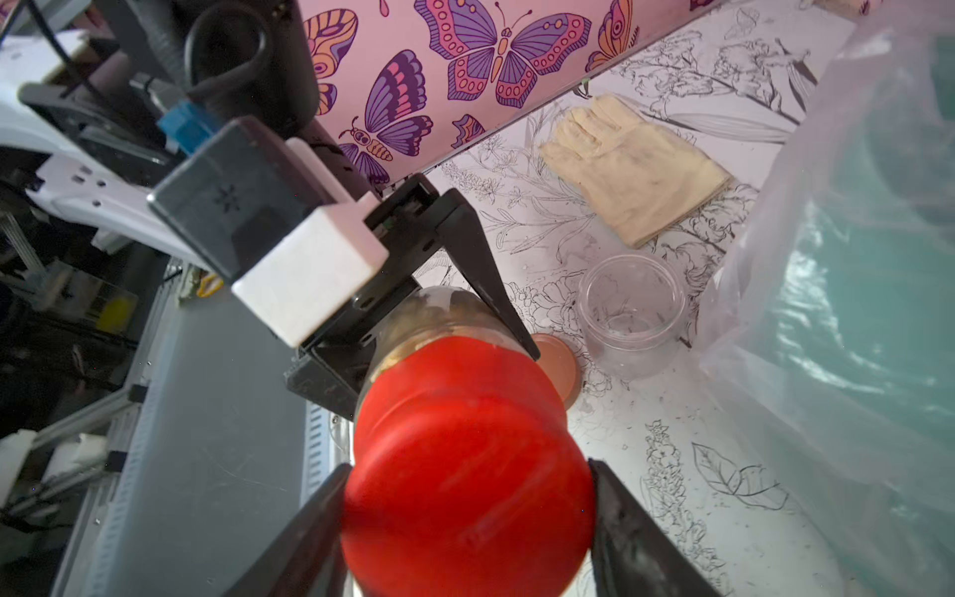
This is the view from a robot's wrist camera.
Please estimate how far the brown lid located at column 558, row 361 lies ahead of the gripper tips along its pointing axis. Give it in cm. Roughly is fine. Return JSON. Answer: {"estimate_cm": 23}
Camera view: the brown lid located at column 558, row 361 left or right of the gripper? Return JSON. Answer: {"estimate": "right"}
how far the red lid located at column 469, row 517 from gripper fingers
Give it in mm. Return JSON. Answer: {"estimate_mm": 18}
